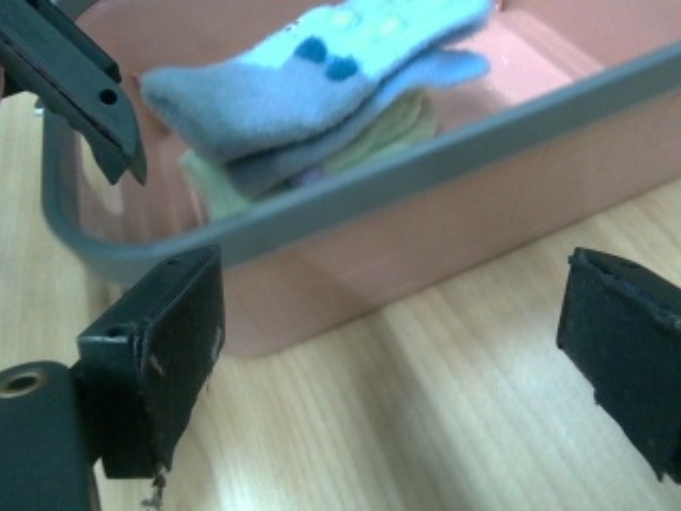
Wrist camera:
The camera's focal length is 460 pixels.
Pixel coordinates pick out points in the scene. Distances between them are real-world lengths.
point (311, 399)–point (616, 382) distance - 120 millimeters.
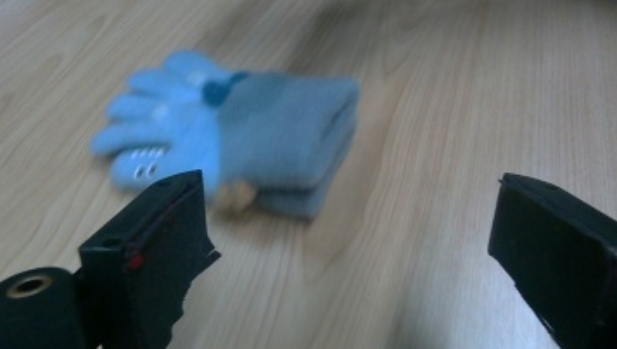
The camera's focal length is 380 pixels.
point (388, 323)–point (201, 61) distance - 161 millimeters.
